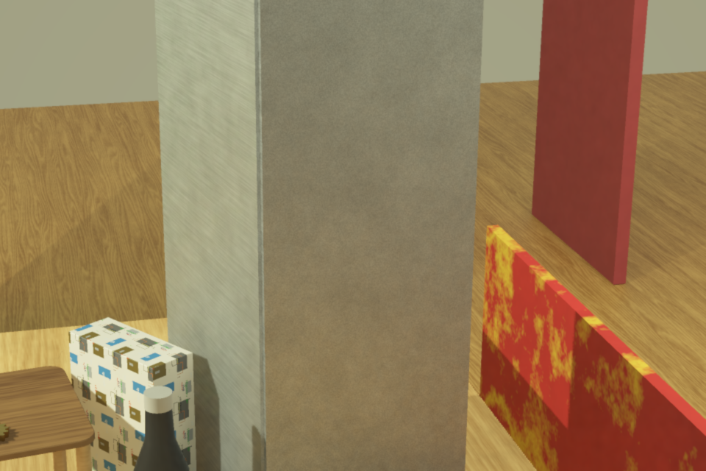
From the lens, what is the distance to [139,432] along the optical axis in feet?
5.35

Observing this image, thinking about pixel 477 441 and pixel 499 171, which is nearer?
pixel 477 441

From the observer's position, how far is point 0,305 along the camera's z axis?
3.93 metres

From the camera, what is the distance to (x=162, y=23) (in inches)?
63.34

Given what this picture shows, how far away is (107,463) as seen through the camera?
1.69 metres

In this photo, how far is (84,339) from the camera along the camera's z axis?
165.8cm

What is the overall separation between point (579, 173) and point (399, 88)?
9.608 feet

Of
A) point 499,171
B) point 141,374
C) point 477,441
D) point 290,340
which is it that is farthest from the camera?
point 499,171

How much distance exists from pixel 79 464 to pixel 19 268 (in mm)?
2749

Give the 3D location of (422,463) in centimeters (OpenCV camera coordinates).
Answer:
(7.9, 25.8, 159.3)

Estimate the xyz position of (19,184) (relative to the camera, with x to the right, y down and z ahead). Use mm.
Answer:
(-1180, -181, 4974)

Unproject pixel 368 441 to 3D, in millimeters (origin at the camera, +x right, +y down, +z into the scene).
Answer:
(17, 227, 1550)

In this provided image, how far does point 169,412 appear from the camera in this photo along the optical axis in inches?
57.97

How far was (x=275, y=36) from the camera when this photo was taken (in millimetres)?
1353

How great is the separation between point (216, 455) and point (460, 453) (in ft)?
0.94

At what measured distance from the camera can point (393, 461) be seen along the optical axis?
1574 millimetres

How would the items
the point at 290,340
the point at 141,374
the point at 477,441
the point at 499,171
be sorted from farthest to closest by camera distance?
the point at 499,171 → the point at 477,441 → the point at 141,374 → the point at 290,340

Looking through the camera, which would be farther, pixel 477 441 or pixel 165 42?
pixel 477 441

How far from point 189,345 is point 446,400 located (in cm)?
32.5

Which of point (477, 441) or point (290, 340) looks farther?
point (477, 441)

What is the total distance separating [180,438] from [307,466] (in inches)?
7.53

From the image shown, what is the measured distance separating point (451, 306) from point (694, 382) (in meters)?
2.11

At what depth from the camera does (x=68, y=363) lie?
2.08m
